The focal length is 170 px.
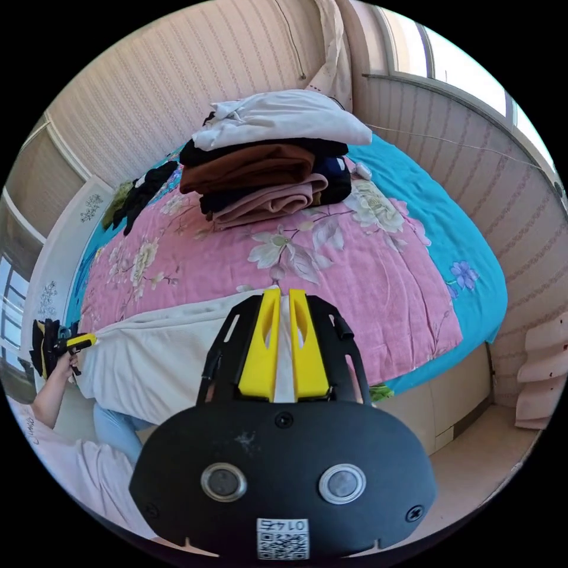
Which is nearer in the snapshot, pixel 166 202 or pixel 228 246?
pixel 228 246

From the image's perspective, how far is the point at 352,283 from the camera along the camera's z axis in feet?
0.870

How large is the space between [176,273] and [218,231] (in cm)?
15.2

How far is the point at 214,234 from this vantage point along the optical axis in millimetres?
388

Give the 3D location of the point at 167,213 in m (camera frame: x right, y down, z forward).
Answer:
(-0.442, -0.289, 0.511)

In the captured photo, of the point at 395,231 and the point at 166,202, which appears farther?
the point at 166,202

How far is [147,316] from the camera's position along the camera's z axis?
1.068 feet

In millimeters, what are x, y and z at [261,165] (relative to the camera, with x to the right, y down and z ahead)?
(-36, -209, 235)

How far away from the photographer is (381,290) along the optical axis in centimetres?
24.8

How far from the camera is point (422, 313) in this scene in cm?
21.1

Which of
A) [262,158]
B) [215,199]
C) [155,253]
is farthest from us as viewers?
[155,253]

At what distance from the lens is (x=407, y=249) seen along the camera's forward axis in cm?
26.4

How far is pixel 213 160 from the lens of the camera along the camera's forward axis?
232mm

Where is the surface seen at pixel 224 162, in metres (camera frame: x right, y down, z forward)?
(-0.098, -0.215, 0.224)

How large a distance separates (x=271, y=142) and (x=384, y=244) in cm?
27.3

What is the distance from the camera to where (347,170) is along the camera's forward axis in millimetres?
351

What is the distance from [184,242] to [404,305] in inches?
20.78

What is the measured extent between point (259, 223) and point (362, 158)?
428 mm

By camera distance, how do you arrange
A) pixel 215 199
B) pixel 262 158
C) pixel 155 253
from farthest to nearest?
pixel 155 253 > pixel 215 199 > pixel 262 158

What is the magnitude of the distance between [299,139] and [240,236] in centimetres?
23.5

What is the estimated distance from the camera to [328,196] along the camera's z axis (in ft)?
1.097

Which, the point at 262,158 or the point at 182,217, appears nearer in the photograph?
the point at 262,158

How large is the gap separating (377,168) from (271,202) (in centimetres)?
37.4
